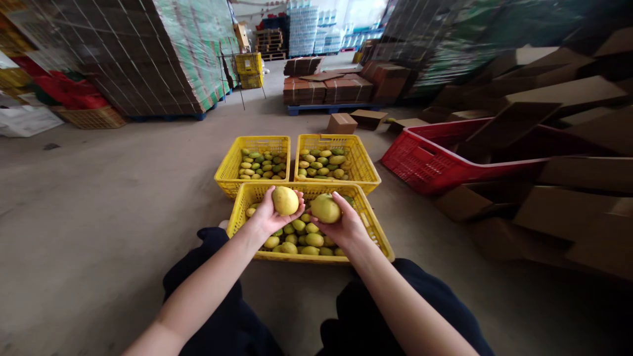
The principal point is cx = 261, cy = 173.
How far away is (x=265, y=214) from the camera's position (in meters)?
0.284

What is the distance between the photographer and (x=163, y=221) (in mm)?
845

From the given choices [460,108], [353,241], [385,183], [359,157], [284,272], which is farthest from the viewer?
[460,108]

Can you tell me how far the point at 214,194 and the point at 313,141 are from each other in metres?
0.778

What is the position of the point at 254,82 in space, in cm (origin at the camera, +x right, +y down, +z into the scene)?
(-12.5, -210.6, 271.6)

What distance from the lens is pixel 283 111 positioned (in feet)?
6.007

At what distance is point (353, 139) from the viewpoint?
0.941m

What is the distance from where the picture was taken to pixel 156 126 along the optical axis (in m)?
2.000

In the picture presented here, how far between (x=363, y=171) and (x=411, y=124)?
0.963m

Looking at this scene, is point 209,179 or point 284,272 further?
point 209,179

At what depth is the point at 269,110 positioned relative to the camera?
190.5cm

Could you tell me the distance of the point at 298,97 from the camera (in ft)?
5.330

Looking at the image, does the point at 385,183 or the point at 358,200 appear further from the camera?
the point at 385,183

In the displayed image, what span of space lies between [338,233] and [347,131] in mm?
1236

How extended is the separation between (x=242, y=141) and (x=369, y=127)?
121.5 centimetres

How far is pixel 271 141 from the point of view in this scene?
103.6 centimetres

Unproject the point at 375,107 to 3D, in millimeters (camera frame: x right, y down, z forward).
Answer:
(1244, -974, 1717)

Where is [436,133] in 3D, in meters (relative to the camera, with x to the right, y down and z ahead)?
(1.149, -0.357, 1.036)

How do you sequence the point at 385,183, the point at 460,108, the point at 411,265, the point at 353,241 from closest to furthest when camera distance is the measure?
the point at 353,241, the point at 411,265, the point at 385,183, the point at 460,108

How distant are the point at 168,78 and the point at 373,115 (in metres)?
1.948

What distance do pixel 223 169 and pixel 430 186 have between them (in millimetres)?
1151

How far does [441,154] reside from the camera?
2.506 feet

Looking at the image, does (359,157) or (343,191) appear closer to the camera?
(343,191)
